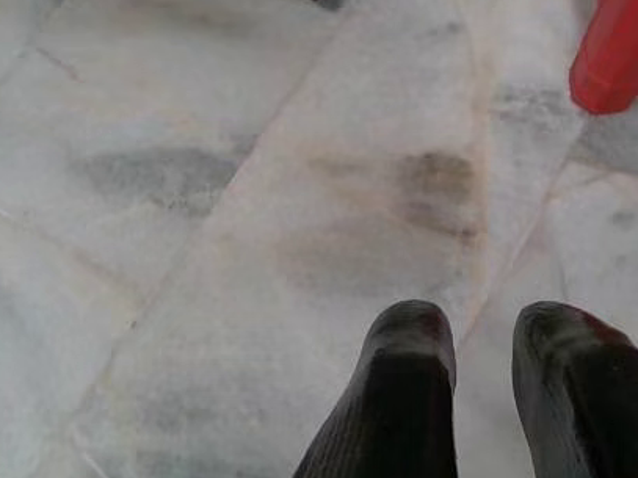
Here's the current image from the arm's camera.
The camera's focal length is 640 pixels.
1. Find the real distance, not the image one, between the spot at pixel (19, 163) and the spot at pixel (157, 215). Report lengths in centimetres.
18.6cm.
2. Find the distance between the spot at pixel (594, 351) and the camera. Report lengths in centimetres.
6.9cm.
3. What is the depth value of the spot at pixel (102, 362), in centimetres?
70.8cm.
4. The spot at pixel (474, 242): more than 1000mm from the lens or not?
No.
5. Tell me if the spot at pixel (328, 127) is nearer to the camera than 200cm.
Yes.
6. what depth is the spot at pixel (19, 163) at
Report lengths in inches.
31.4in.
